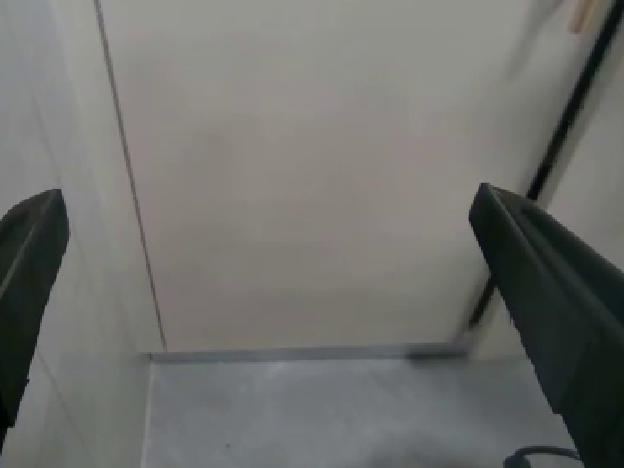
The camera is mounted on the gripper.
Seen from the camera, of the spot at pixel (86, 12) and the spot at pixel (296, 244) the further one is the spot at pixel (296, 244).
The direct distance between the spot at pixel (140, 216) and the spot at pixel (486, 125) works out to 0.343 m.
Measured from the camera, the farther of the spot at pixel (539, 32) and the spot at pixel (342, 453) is the spot at pixel (342, 453).
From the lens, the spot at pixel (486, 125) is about 0.524 m away.
